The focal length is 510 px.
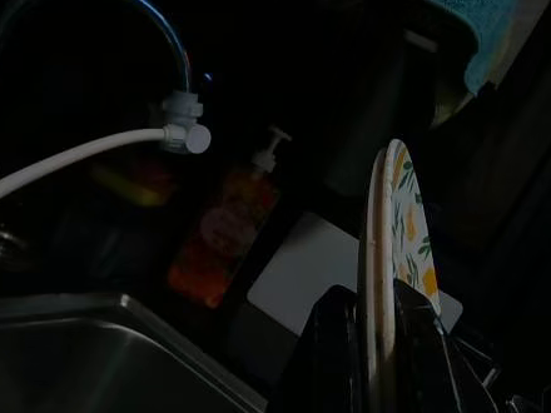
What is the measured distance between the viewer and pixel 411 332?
0.081 m

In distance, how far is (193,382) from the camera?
59.2cm

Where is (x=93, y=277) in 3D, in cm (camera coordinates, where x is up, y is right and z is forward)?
(-8.4, -21.6, 62.3)

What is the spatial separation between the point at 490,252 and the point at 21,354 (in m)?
0.633

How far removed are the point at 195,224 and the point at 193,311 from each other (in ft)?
0.380

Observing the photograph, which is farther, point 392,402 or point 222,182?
point 222,182

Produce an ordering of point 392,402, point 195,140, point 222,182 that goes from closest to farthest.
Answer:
point 392,402 < point 195,140 < point 222,182

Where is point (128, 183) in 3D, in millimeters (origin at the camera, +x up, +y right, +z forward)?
(27, -170, 611)

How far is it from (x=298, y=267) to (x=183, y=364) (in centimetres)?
27.4

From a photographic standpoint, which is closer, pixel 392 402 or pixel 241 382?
pixel 392 402

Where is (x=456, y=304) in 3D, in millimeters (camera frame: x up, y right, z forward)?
(-145, 268, 720)

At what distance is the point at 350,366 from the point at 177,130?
0.425 meters

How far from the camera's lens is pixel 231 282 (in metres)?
0.710

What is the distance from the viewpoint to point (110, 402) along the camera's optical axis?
591 millimetres

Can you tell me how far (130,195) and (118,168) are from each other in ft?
0.117

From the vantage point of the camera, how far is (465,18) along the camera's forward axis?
327 mm

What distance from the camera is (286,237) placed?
0.833 m

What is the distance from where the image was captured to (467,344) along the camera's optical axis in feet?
2.346

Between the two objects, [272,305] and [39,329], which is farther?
[272,305]

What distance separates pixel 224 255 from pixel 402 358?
62.6 cm

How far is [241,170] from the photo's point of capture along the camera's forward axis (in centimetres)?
69.7

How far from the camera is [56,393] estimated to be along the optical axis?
1.842 ft

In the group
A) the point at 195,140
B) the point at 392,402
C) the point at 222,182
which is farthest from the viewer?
the point at 222,182
